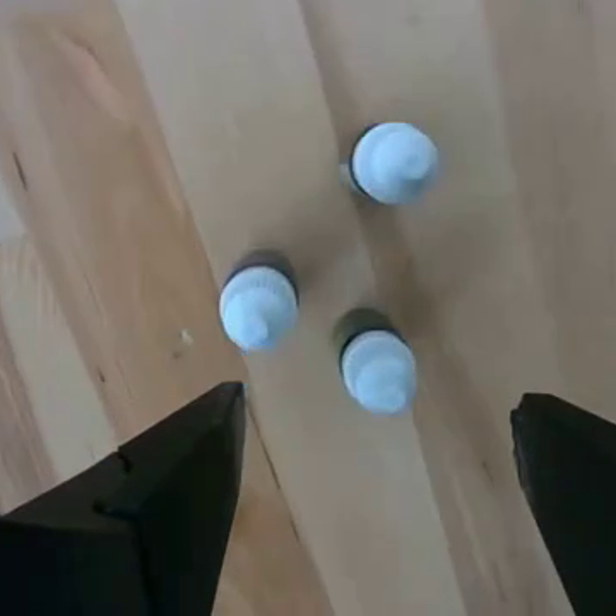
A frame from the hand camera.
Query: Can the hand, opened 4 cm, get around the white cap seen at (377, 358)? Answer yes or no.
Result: Yes
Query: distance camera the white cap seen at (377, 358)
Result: About 13 cm from the camera.
